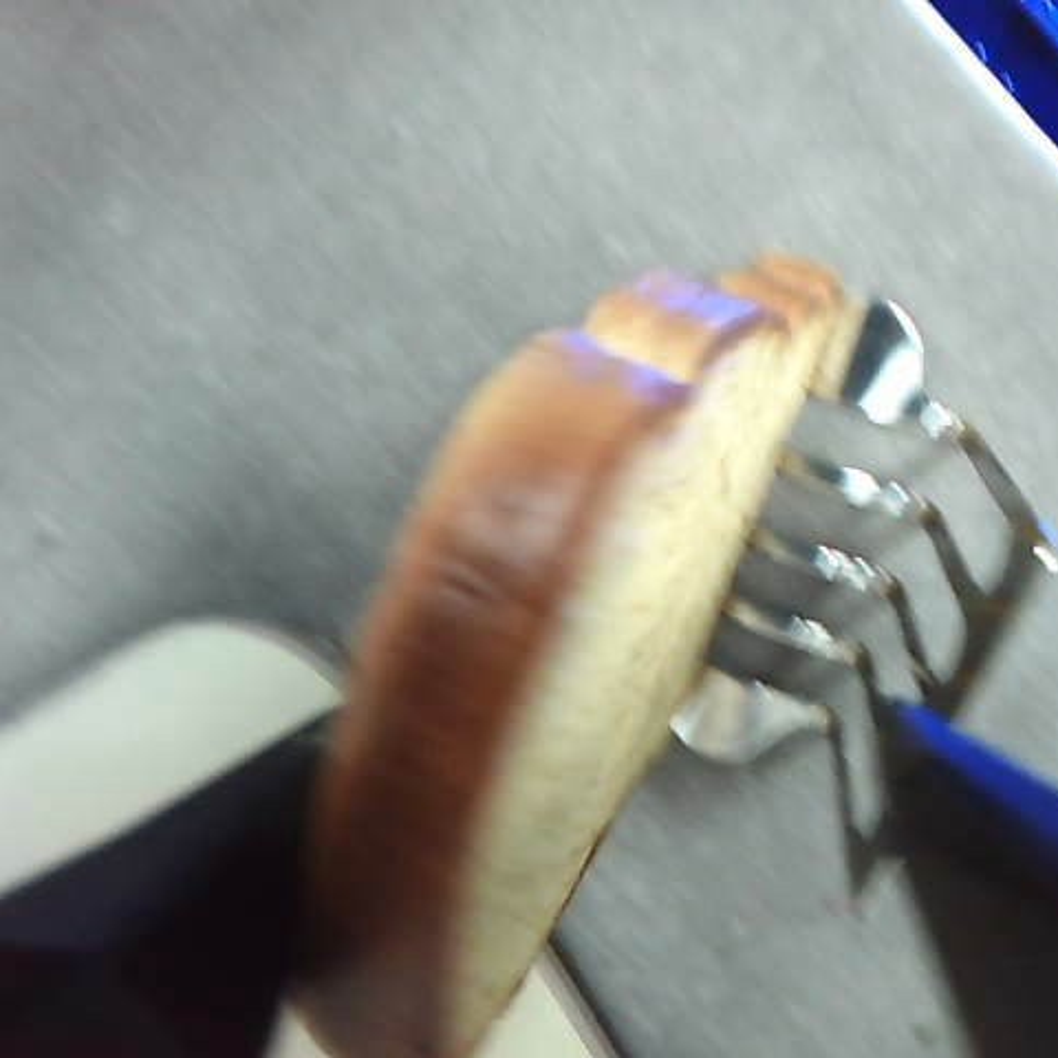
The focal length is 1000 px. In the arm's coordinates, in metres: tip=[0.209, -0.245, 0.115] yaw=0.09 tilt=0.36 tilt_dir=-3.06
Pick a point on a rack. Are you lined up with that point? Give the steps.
Rack: at (946, 547)
Going straight down, the gripper lands at: (613, 732)
Error right in the picture ≈ 0.037 m
Error up in the picture ≈ -0.010 m (measured parallel to the ground, though from here the point appears above the landing spot)
Picture right, in the arm's axes = (cos(yaw), sin(yaw)) = (cos(0.09), sin(0.09)) = (0.996, 0.090)
Picture up, in the arm's axes = (-sin(yaw), cos(yaw)) = (-0.090, 0.996)
Move = error right × picture right + error up × picture up = 0.037 × (0.996, 0.090) + (-0.010) × (-0.090, 0.996) = (0.038, -0.007) m
New position = tip + move = (0.209, -0.245) + (0.038, -0.007) = (0.247, -0.252) m
Length of the move = √(0.038² + (-0.007)²) = 0.039 m
Lined up (within 0.02 m)? 0.039 ≥ 0.02, so no
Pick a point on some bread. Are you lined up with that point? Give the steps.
Bread: at (556, 664)
Going straight down, the gripper lands at: (613, 732)
Error right in the picture ≈ 0.010 m (measured parallel to the ground, though from here the point appears left of the landing spot)
Error up in the picture ≈ 0.030 m
Picture right, in the arm's axes = (cos(yaw), sin(yaw)) = (cos(0.09), sin(0.09)) = (0.996, 0.090)
Picture up, in the arm's axes = (-sin(yaw), cos(yaw)) = (-0.090, 0.996)
Move = error right × picture right + error up × picture up = 0.010 × (0.996, 0.090) + 0.030 × (-0.090, 0.996) = (0.007, 0.031) m
New position = tip + move = (0.209, -0.245) + (0.007, 0.031) = (0.216, -0.214) m
Length of the move = √(0.007² + 0.031²) = 0.032 m
Lined up (within 0.02 m)? 0.032 ≥ 0.02, so no
